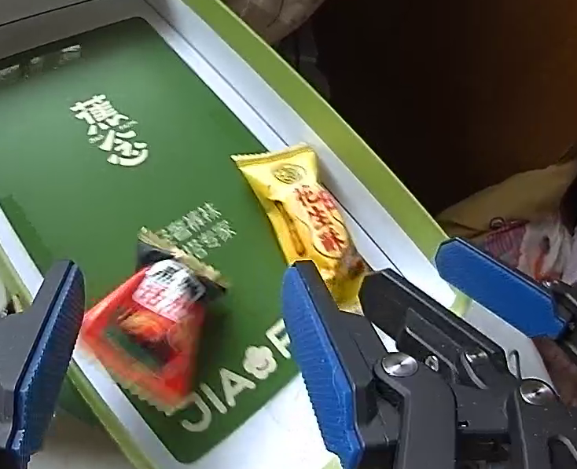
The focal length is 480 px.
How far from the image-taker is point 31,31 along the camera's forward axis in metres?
0.195

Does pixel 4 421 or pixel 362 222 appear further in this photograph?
pixel 362 222

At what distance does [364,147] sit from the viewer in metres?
0.206

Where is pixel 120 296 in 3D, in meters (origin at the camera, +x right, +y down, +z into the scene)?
(-0.051, 0.020, 0.144)

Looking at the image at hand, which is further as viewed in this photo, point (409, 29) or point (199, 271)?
point (409, 29)

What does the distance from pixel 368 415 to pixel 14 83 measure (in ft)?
0.638

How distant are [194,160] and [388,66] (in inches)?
30.88

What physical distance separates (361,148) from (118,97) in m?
0.112

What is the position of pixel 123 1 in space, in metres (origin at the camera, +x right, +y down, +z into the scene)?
(-0.088, -0.128, 0.232)

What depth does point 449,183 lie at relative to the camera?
0.959 m

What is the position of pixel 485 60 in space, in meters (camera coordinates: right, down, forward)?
(0.369, -0.289, 0.784)

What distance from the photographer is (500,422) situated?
0.079 m

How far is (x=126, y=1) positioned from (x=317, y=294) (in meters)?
0.211

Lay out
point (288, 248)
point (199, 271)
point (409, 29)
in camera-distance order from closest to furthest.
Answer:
point (199, 271)
point (288, 248)
point (409, 29)

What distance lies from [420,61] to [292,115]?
0.729 meters

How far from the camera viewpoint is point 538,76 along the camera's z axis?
0.745 m

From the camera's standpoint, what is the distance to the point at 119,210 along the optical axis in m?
0.180

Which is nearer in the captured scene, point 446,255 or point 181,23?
point 446,255

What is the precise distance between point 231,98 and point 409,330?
148mm

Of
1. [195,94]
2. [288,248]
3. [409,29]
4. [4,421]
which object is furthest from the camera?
[409,29]

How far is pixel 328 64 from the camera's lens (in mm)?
898

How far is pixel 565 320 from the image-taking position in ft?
0.504

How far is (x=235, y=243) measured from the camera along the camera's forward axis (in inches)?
7.73
